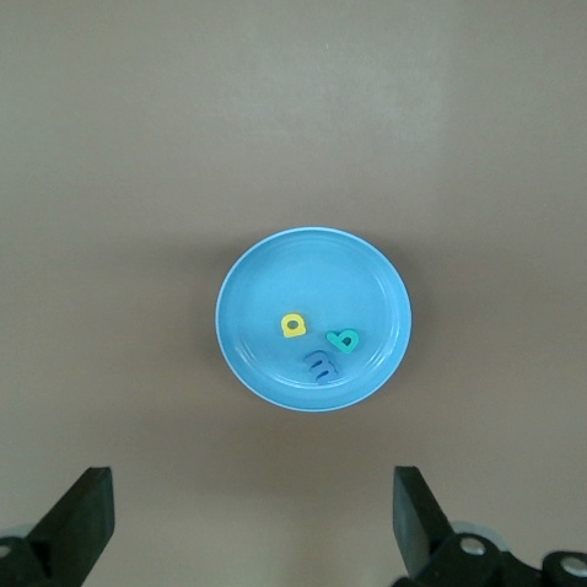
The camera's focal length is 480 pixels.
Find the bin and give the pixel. Not in view
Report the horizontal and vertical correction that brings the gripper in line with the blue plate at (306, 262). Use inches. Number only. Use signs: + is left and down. -1.2, -2.7
